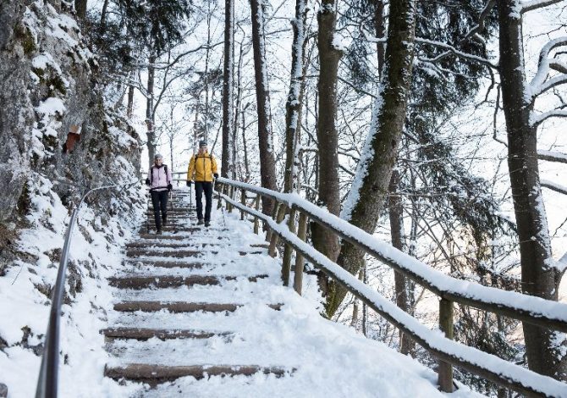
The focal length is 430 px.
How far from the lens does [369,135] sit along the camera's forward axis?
18.4ft

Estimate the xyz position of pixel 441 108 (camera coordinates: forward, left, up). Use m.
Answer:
(9.23, -3.40, 1.94)

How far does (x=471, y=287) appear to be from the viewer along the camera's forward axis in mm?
2643

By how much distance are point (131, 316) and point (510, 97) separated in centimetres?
609

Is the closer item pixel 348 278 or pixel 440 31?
pixel 348 278

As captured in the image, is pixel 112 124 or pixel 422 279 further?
pixel 112 124

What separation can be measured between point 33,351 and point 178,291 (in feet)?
7.78

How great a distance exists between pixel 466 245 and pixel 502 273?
4.32 ft

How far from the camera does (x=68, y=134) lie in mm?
7000

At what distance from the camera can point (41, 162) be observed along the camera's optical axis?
6.02 metres

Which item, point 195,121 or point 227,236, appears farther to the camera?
point 195,121

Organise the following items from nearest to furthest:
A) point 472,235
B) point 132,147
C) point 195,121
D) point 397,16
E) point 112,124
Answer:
point 397,16 < point 472,235 < point 112,124 < point 132,147 < point 195,121

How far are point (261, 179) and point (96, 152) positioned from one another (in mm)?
4011

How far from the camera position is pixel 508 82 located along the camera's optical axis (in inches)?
257

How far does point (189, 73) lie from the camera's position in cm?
2331

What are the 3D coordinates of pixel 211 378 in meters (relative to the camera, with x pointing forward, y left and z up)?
(3.51, 0.59, -1.47)

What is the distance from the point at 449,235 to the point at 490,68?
311 centimetres

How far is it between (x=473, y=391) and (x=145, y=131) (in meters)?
21.3

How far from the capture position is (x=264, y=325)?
451cm

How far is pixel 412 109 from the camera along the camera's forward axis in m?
9.55

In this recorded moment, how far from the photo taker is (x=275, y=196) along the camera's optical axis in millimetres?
6590

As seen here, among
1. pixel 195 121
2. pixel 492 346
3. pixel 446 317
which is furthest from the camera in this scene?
pixel 195 121

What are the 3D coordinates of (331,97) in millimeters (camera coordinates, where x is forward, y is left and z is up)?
(6477, -722, 1528)
